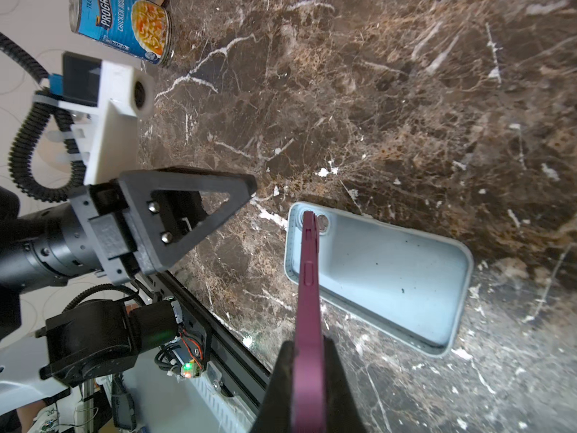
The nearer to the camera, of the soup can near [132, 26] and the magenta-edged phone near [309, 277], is the magenta-edged phone.
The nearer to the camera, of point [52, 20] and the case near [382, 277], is the case near [382, 277].
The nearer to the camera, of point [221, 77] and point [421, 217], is point [421, 217].
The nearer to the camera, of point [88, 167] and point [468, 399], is point [468, 399].
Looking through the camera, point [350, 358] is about 8.0 in away.
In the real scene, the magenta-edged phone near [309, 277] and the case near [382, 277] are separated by 4.2 in, point to point.
